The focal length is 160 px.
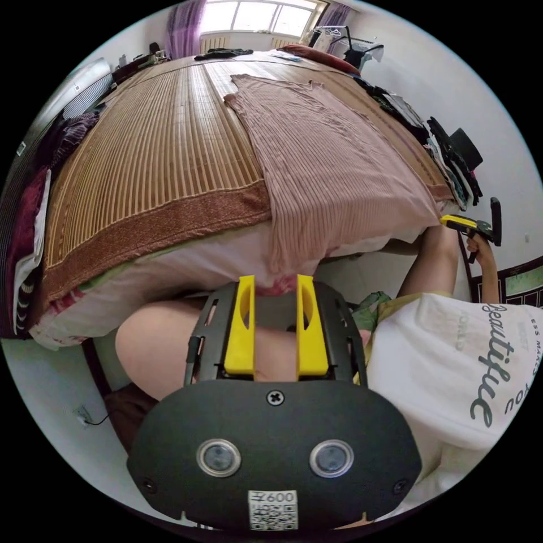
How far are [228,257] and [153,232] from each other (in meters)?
0.134

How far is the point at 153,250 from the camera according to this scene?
7.96 inches

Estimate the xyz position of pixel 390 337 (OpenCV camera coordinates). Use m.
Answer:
(0.297, 0.156, 0.330)

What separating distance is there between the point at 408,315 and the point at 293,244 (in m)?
0.369

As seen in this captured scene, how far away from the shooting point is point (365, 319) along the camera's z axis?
1.725ft

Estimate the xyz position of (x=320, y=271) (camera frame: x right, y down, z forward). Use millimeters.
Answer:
(290, -41, 1004)

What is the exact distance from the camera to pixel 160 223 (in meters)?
0.211

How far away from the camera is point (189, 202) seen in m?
0.228

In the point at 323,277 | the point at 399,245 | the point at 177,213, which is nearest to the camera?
the point at 177,213

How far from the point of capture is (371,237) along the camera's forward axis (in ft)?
1.249

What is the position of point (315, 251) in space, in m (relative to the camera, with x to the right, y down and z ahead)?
(0.082, -0.054, 0.319)

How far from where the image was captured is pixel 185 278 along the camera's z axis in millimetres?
258

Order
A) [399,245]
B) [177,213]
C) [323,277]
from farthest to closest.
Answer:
[323,277]
[399,245]
[177,213]

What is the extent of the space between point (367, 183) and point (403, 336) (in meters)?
0.383

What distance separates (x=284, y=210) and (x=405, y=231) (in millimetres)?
477

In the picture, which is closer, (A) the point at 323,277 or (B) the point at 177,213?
(B) the point at 177,213

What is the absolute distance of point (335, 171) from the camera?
0.289m

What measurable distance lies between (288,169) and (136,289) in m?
0.369

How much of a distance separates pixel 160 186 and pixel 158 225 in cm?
8.6

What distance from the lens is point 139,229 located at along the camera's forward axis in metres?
0.198

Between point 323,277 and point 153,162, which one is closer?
point 153,162

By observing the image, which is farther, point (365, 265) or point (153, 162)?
point (365, 265)

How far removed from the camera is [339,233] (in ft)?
1.055
